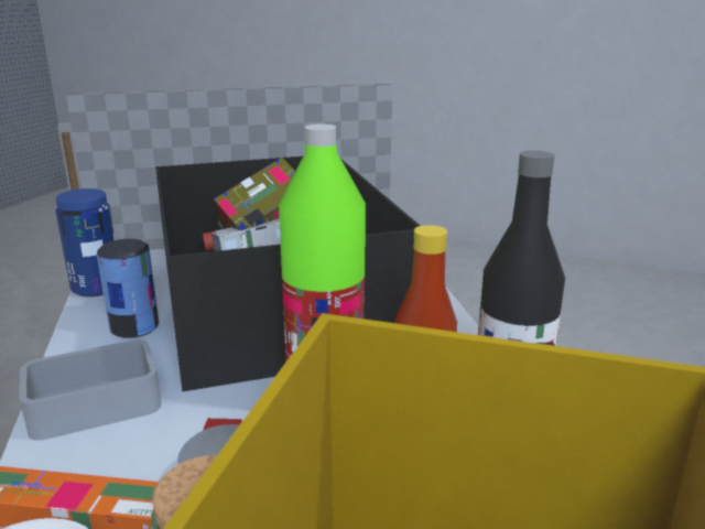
As the crow flies, the can at (128, 288) to the tray at (93, 400) is 195 mm.
The bottle at (321, 239) and the jar at (84, 236) are 483 mm apart.
The spot at (476, 308) has a depth from the camera of 2840 mm.
The distance between the lens and the spot at (594, 456) is 445 mm.
A straight line from the spot at (264, 155) to the spot at (517, 381) would be 931 mm long.
By my estimate, the can at (128, 288) is 852 mm from the camera.
